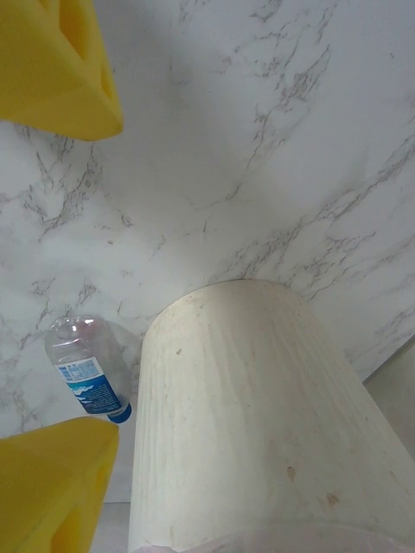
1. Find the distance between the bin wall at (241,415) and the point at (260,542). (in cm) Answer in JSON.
{"value_cm": 7.3}
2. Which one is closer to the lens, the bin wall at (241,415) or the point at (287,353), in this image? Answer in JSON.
{"value": "bin wall at (241,415)"}
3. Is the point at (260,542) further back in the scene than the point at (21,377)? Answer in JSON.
{"value": false}
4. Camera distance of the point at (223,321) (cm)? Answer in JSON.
{"value_cm": 31.1}
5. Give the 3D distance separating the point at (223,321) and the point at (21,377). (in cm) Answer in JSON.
{"value_cm": 26.8}
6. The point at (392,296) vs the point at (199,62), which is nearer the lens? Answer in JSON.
{"value": "point at (199,62)"}
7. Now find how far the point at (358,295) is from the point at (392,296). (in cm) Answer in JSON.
{"value_cm": 5.0}
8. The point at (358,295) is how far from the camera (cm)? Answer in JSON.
{"value_cm": 40.8}
